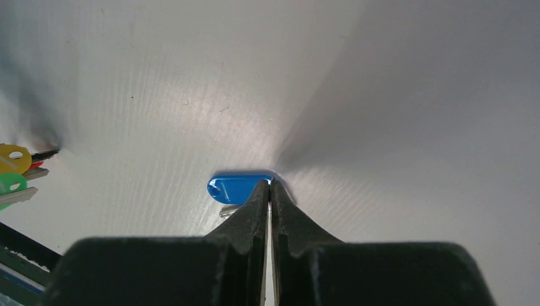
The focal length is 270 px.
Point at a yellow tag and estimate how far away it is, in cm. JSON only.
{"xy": [16, 157], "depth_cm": 17.5}
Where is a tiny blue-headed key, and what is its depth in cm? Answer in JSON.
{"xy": [231, 187], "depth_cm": 16.9}
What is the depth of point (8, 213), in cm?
26.3
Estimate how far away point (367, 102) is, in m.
0.13
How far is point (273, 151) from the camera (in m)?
0.15
